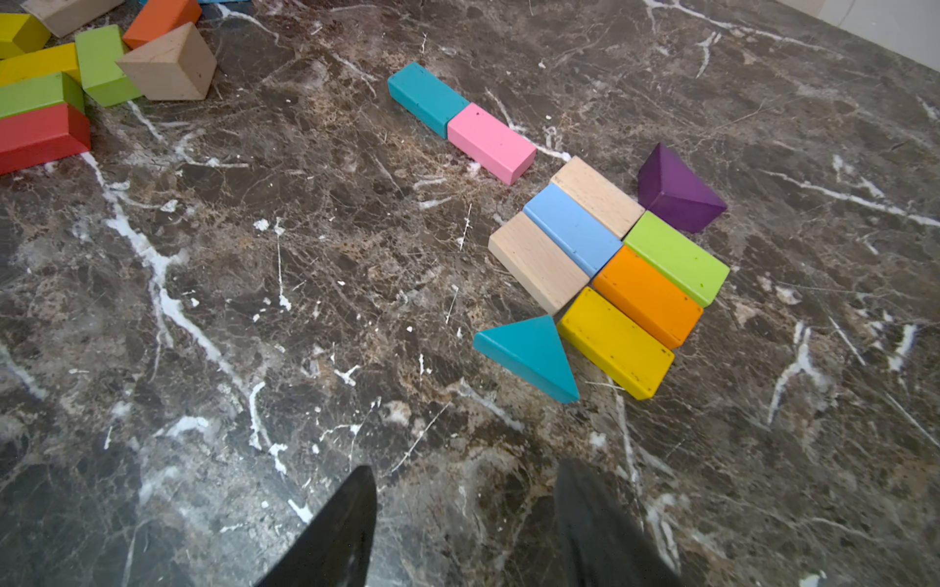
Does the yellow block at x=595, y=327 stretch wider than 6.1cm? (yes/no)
No.

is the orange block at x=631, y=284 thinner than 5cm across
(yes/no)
Yes.

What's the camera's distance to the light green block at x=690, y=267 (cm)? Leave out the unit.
20.2

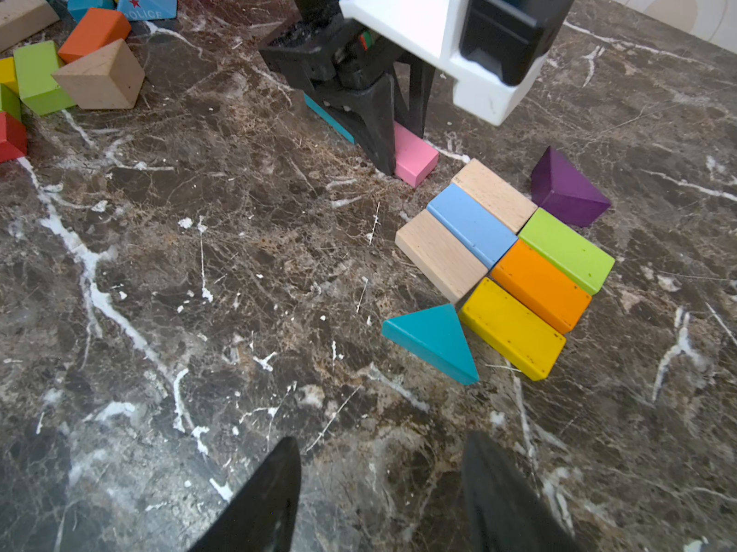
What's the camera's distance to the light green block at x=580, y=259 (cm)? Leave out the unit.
20.9

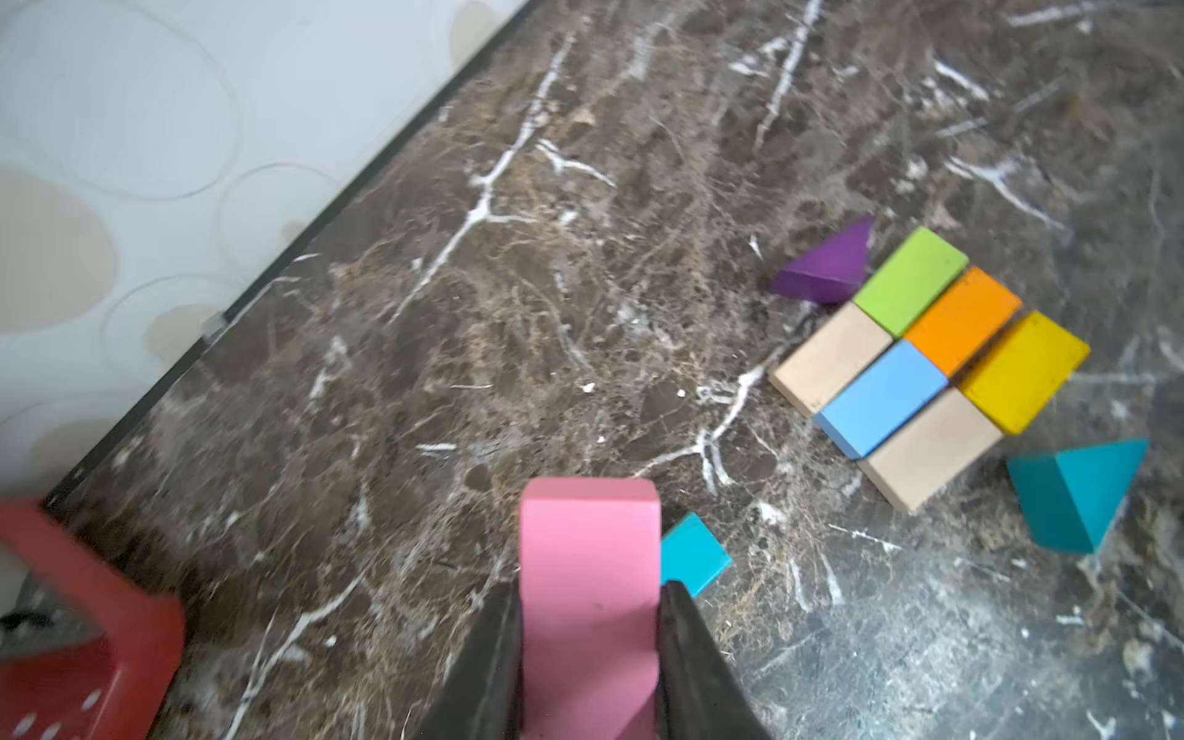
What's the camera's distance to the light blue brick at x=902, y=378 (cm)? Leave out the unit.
21.9

